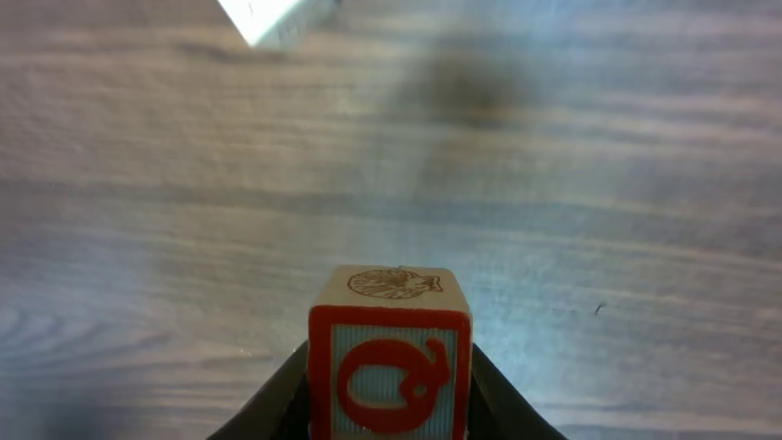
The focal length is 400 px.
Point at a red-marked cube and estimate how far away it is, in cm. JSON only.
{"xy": [389, 315], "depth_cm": 7.2}
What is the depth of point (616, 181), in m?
0.152
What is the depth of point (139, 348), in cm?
24.4
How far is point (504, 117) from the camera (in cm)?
15.5
